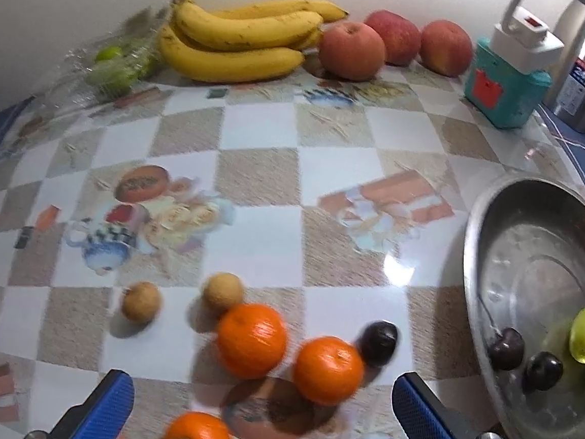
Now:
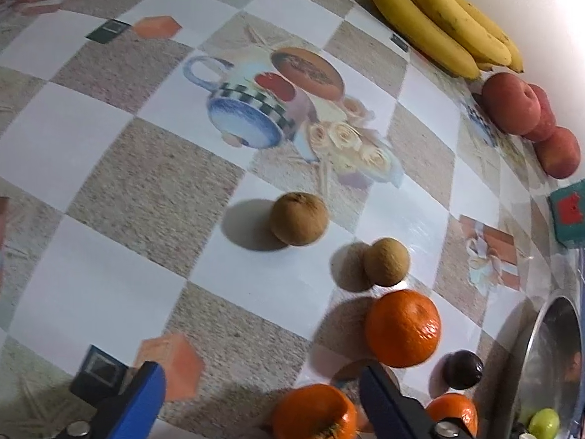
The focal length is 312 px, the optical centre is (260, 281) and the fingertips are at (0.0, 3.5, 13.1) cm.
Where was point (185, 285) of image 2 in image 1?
[99, 376]
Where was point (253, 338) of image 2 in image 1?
[148, 395]
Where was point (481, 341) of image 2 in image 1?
[412, 298]
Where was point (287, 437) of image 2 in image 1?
out of view
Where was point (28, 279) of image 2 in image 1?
[29, 403]
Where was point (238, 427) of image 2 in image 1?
out of view
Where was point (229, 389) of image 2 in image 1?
[144, 435]
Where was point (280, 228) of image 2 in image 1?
[129, 316]
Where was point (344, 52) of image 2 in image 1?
[164, 146]
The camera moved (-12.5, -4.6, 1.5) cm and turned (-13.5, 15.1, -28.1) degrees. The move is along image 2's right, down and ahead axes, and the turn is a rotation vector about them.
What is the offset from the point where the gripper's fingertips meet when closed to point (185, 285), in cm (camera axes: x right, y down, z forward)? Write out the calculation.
Match in image 1: (99, 376)
Lens distortion: too large to triangulate
Depth ~ 13.4 cm
Right of the camera = (x - centre x) * depth / focal length = (185 - 260) * 13.4 / 312 = -3.2 cm
Down from the camera = (y - centre y) * depth / focal length = (285 - 281) * 13.4 / 312 = 0.2 cm
Offset = (right, down, depth) - fingertips = (-3.2, 0.2, 13.4) - (0.0, 3.5, 13.1) = (-3.2, -3.3, 0.3) cm
Between the fingers? no
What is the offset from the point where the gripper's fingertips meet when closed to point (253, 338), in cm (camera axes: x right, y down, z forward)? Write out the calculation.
Match in image 1: (148, 395)
Lens distortion: too large to triangulate
Depth ~ 14.1 cm
Right of the camera = (x - centre x) * depth / focal length = (253 - 260) * 14.1 / 312 = -0.3 cm
Down from the camera = (y - centre y) * depth / focal length = (338 - 281) * 14.1 / 312 = 2.6 cm
Offset = (right, down, depth) - fingertips = (-0.3, 2.6, 14.1) - (0.0, 3.5, 13.1) = (-0.3, -0.9, 1.0) cm
Between the fingers? maybe
